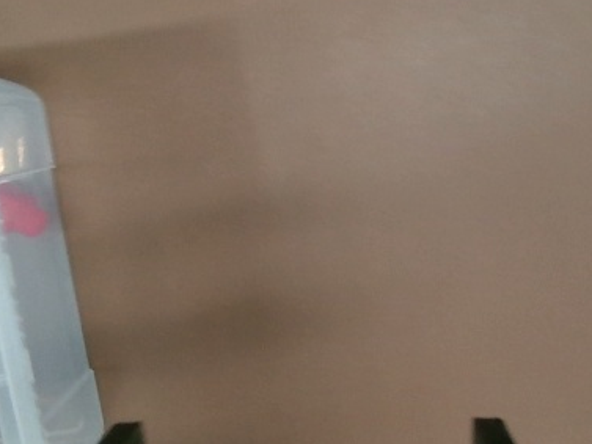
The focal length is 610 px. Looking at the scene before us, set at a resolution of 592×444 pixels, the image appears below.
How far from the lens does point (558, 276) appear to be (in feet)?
1.63

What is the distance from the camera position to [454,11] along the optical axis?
18.14 inches

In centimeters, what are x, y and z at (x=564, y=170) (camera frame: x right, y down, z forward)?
(21.9, -4.2, 47.7)

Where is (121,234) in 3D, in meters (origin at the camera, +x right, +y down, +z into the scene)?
(-0.145, 0.010, 0.523)

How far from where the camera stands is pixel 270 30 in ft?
1.56

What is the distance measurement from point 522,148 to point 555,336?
16.7 cm

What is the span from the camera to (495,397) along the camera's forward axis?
519 millimetres

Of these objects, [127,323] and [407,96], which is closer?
[407,96]

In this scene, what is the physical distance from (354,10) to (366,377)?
30.4cm

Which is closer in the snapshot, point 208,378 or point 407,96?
point 407,96

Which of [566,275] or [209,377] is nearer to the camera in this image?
[566,275]

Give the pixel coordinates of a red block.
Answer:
(21, 214)

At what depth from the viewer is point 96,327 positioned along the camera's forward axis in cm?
53.8

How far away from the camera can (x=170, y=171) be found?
20.06 inches

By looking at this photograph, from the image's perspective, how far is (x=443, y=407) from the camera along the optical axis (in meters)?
0.52

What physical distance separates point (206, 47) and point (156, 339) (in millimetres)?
249

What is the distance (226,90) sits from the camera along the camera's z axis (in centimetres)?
49.1

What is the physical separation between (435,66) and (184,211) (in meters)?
0.24
